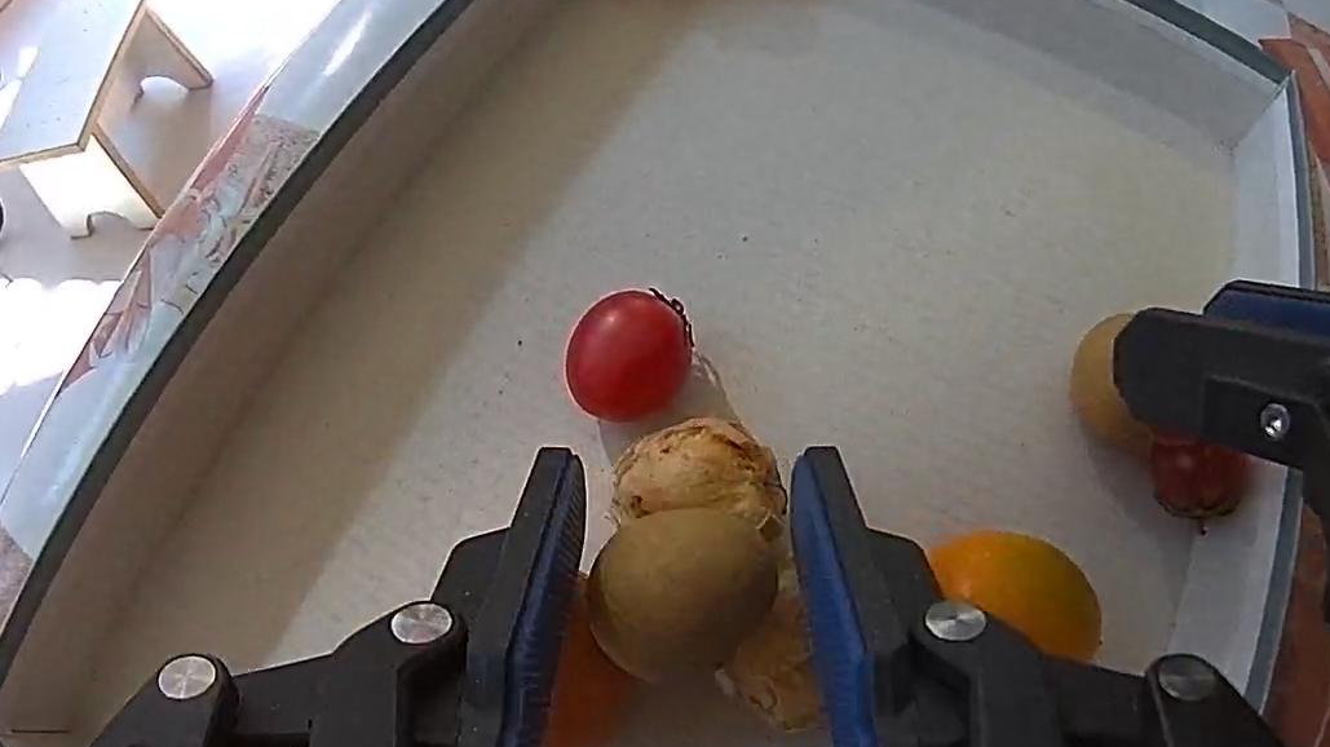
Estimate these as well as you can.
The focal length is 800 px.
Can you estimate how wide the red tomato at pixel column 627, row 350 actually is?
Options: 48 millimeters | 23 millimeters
23 millimeters
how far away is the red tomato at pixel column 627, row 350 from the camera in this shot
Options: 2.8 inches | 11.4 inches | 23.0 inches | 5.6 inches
5.6 inches
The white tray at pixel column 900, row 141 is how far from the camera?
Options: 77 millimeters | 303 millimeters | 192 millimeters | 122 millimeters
192 millimeters
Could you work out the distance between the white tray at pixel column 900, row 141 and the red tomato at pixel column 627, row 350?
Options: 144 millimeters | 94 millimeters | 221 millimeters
94 millimeters
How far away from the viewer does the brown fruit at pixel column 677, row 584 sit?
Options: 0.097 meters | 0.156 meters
0.097 meters
